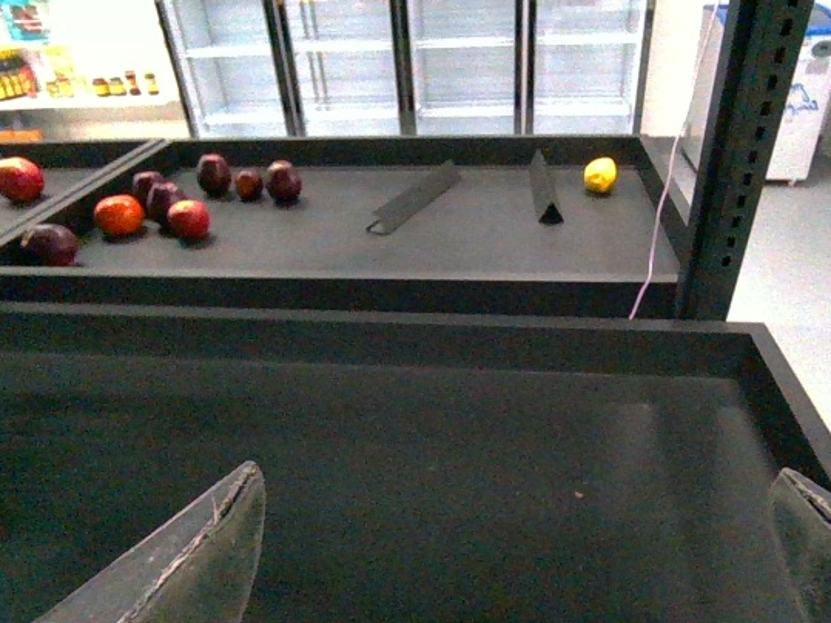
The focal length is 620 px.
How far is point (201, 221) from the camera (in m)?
1.202
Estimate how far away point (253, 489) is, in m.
0.098
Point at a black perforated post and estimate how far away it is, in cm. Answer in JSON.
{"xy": [768, 3], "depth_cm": 58.1}
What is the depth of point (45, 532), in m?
0.599
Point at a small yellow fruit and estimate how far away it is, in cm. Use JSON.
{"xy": [600, 170], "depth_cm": 133.5}
